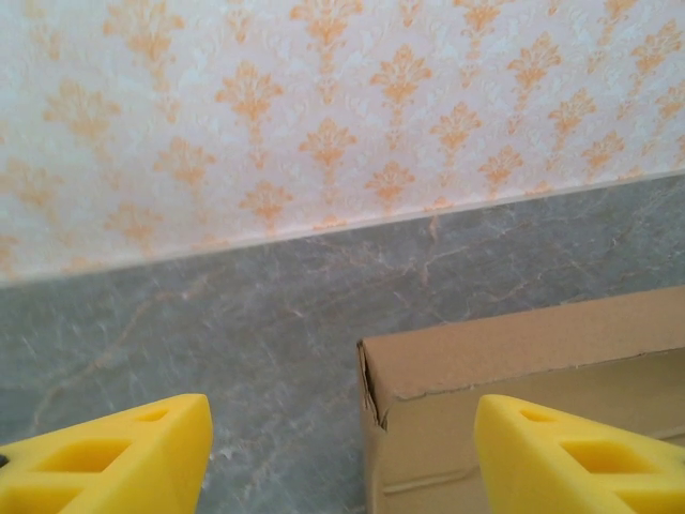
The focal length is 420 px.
**Question:** How much do the fingers need to go left or right to get in line with the cardboard located at (603, 361)? Reply in plain English.
**Answer:** Relative to the jaws, the side-to-side position of the cardboard located at (603, 361) is 4.6 inches to the right.

**Question:** what is distance of the cardboard located at (603, 361) to the camera
Reply in plain English.
**Answer:** The depth of the cardboard located at (603, 361) is 7.3 inches.

